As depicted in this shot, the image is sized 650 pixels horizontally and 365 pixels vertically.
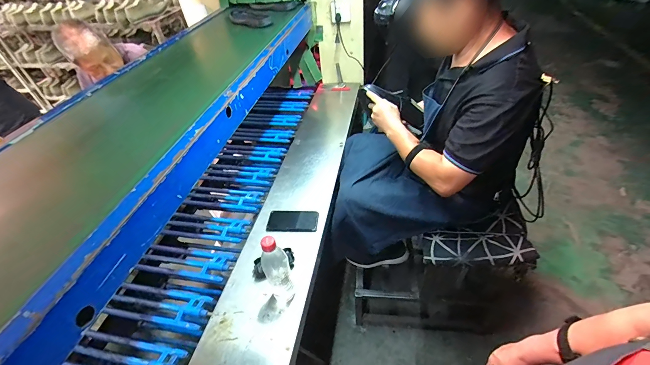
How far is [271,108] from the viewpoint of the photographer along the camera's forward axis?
64.18 inches

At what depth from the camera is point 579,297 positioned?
136.1 centimetres

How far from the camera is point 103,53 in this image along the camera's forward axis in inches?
49.25

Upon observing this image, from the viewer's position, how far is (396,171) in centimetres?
101.8

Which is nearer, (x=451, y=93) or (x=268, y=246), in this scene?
(x=268, y=246)

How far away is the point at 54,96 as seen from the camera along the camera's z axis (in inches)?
85.10

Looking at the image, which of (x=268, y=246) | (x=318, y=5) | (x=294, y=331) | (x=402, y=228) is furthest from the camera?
(x=318, y=5)

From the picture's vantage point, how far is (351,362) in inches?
50.07

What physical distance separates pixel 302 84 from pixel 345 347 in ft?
4.491

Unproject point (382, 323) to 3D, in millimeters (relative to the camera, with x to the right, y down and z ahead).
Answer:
(256, 626, 1360)

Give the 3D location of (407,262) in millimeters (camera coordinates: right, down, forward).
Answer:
(362, 349, 1343)

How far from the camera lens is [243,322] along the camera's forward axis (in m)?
0.753

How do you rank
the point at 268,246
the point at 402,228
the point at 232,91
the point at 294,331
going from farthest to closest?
the point at 402,228 → the point at 232,91 → the point at 294,331 → the point at 268,246

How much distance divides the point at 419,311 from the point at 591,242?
3.591 ft

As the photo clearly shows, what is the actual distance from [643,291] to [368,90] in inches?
61.39

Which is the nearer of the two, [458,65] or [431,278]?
[458,65]

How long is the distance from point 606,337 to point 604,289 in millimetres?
1368

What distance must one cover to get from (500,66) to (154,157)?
1318 mm

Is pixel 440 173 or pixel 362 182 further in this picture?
pixel 362 182

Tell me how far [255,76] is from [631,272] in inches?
73.63

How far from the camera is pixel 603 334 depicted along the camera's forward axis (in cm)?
40.0

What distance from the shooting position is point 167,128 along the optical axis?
1.363 meters

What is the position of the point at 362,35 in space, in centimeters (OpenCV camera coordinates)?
(19.6, -76.5, 160.3)
